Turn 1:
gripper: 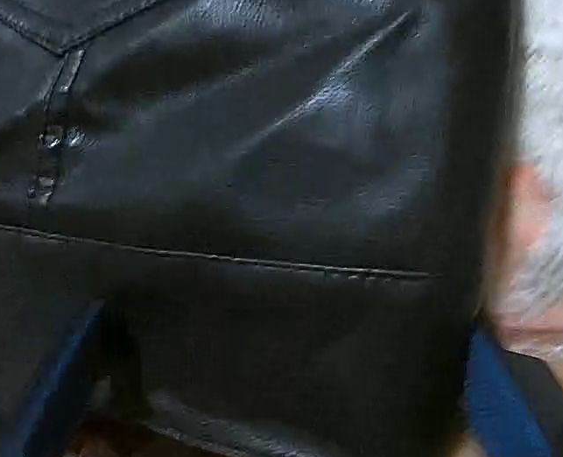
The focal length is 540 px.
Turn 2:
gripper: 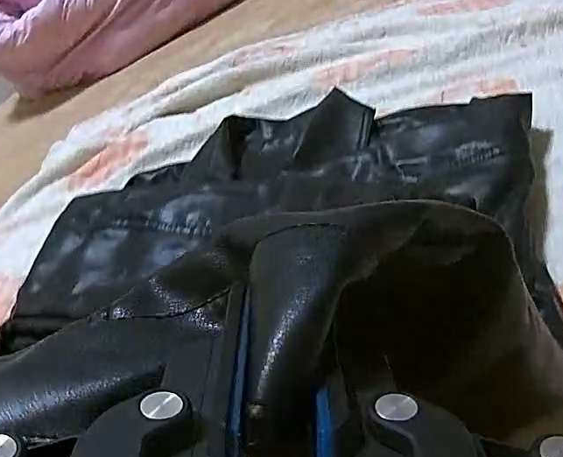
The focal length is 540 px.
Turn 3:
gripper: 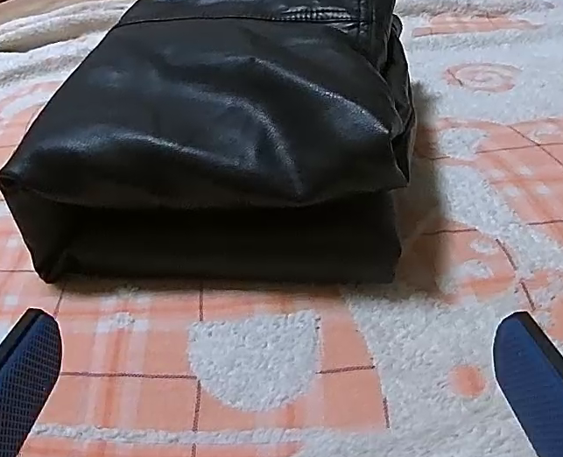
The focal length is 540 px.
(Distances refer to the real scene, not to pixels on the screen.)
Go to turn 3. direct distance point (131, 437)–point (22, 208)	5.2 inches
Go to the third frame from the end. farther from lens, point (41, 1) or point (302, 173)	point (41, 1)
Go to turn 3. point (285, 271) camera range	10.2 inches
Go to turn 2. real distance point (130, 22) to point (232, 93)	22.8 inches
